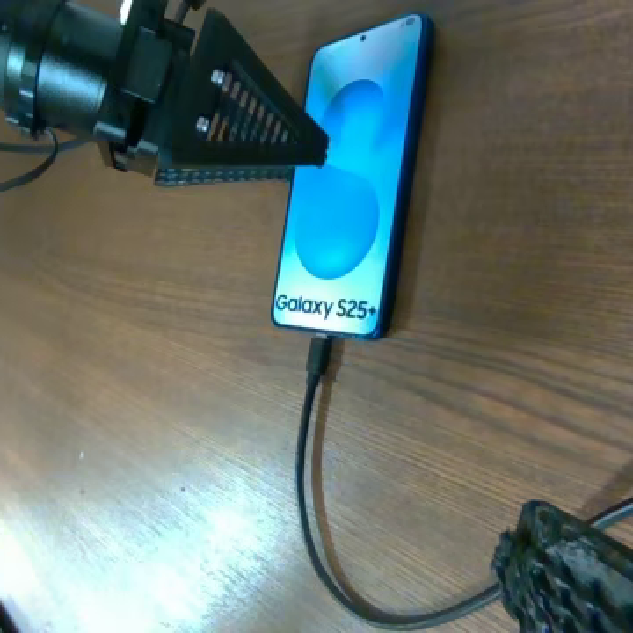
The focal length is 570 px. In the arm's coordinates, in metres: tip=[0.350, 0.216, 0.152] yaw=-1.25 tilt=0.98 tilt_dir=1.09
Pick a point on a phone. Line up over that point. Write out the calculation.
Phone: at (349, 199)
Going straight down, the gripper lands at: (578, 478)
Error right in the image: about -0.089 m
Error up in the image: about 0.132 m
Image right, in the arm's axes = (cos(yaw), sin(yaw)) = (cos(-1.25), sin(-1.25)) = (0.315, -0.949)
Image up, in the arm's axes = (-sin(yaw), cos(yaw)) = (0.949, 0.315)
Move = error right * image right + error up * image up = -0.089 * (0.315, -0.949) + 0.132 * (0.949, 0.315) = (0.097, 0.126) m
Goal = tip + move = (0.350, 0.216) + (0.097, 0.126) = (0.447, 0.342) m
Length of the move = sqrt(0.097^2 + 0.126^2) = 0.159 m
Lined up before the move (within 0.02 m)? 0.159 >= 0.02, so no
